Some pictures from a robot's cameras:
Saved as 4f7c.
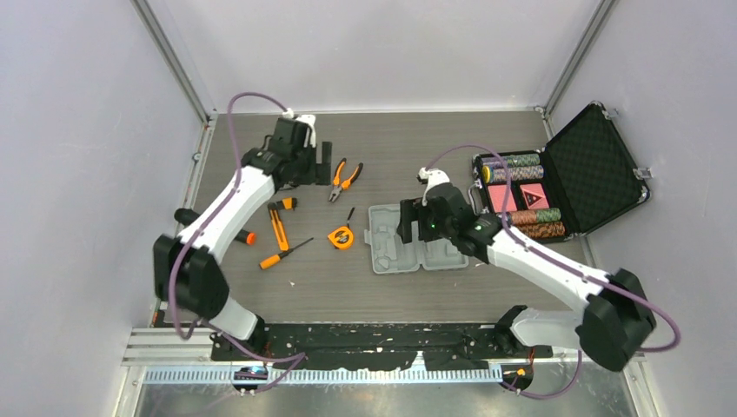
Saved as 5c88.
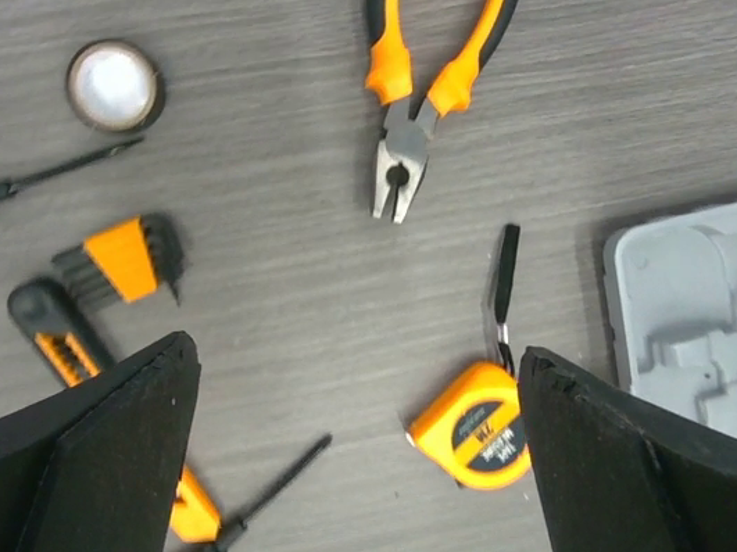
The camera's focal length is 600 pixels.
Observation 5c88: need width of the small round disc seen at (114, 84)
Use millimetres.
44
